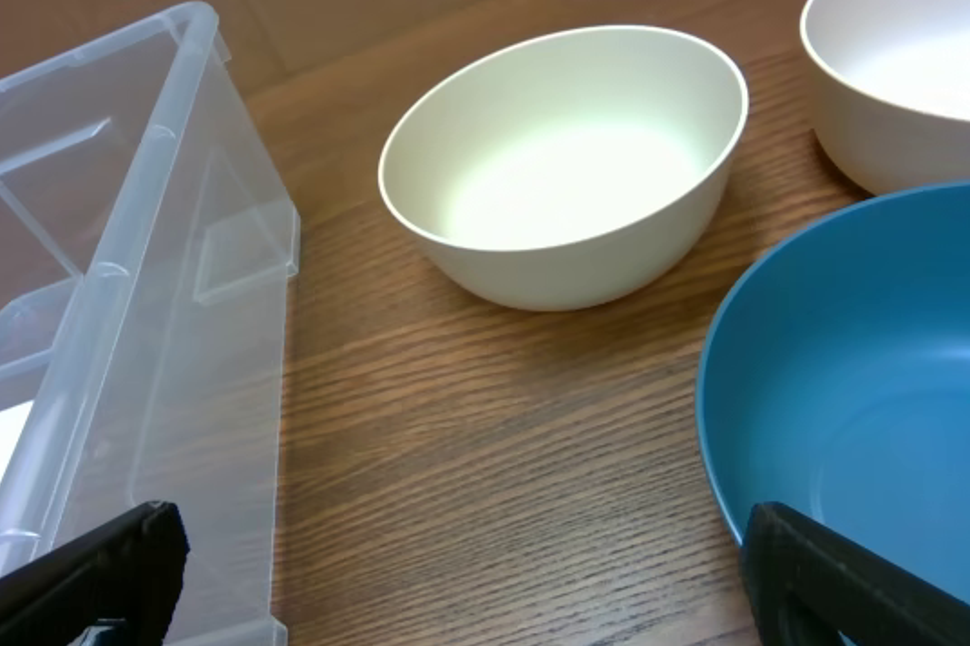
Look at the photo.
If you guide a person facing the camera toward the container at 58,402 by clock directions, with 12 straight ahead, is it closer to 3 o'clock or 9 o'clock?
3 o'clock

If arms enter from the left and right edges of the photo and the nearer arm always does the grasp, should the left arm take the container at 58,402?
yes

